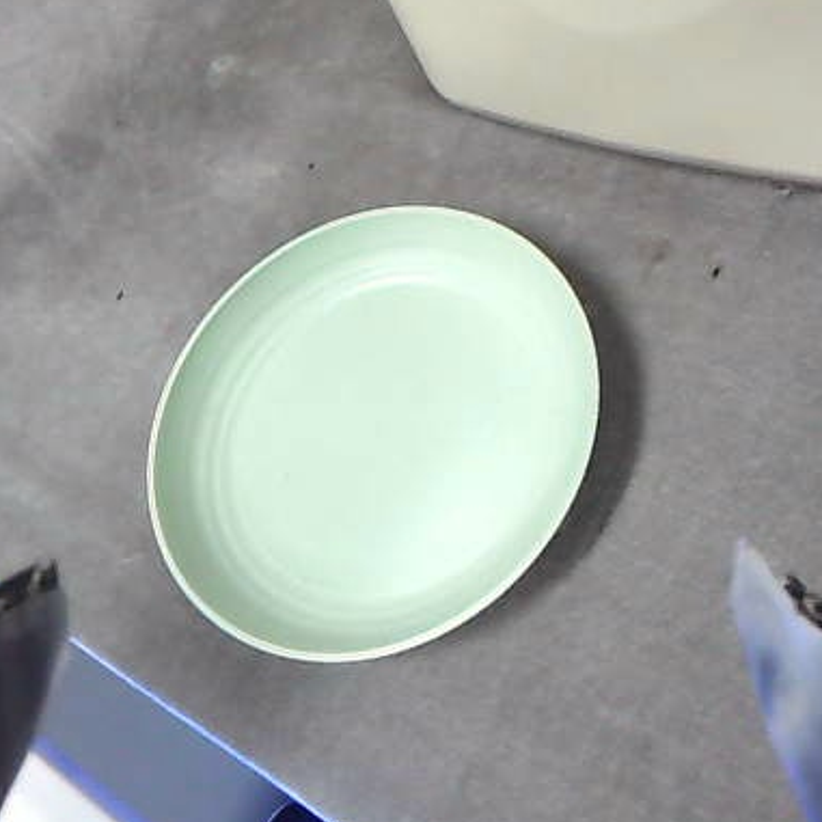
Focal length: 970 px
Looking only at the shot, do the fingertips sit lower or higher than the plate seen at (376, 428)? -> lower
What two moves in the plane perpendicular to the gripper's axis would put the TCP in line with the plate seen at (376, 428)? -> left by 0.5 in, down by 3.4 in
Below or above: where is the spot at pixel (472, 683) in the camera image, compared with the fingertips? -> below
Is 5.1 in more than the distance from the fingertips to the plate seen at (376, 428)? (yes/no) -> no
